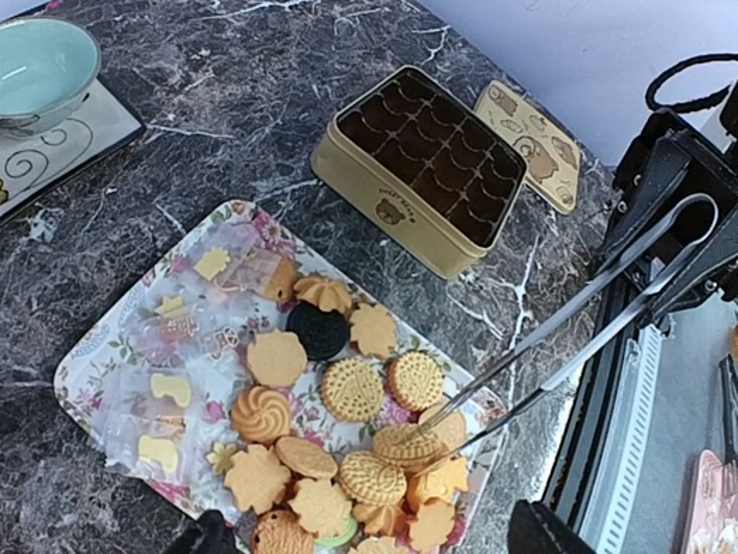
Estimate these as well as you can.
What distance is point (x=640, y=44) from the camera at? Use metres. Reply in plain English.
The depth of point (x=640, y=44) is 0.658 m.

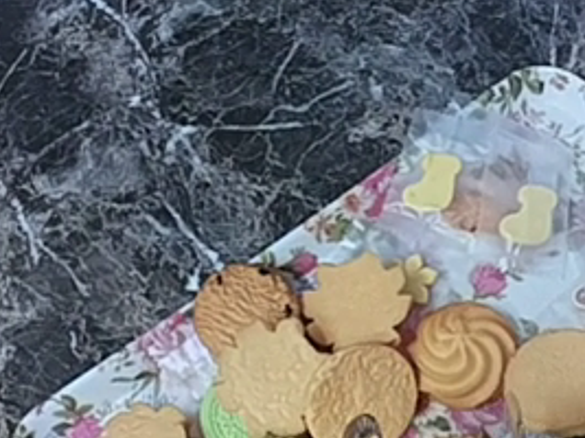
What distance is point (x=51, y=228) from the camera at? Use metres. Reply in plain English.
The depth of point (x=51, y=228) is 0.365 m.

